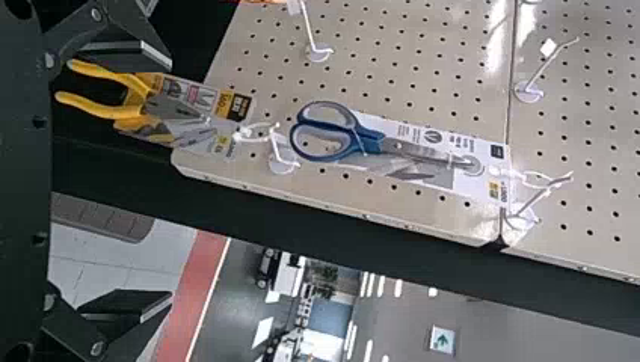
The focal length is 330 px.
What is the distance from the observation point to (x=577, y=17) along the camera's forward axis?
18.55 inches

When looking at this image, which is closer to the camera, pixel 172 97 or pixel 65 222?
pixel 172 97

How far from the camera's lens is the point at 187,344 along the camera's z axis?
3.218 metres

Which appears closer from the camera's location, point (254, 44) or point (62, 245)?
point (254, 44)

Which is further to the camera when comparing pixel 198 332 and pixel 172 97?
pixel 198 332

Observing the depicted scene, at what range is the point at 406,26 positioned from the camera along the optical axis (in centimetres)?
46.5

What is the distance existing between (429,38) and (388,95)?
0.113 meters

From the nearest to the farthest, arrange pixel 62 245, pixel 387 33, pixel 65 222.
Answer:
1. pixel 387 33
2. pixel 65 222
3. pixel 62 245

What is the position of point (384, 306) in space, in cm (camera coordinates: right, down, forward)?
(67.9, 147.0, 376.4)

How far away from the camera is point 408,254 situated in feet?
1.309

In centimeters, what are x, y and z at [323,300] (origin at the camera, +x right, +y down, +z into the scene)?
(-1.8, 159.2, 428.3)

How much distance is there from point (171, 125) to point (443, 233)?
31.6 centimetres

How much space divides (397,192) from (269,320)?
472.9 cm

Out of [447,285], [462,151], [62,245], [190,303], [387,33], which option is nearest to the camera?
[462,151]

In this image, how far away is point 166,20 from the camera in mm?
522

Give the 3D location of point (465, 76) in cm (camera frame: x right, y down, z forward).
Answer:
(18.8, -13.9, 43.8)

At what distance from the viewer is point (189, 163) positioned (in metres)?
0.395

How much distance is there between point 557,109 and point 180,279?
3.120 meters

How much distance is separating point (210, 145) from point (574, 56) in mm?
492

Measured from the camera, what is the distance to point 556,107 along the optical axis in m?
0.422

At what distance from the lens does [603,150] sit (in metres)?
0.401

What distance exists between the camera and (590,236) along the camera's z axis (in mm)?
366

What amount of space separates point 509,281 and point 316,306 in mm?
4212
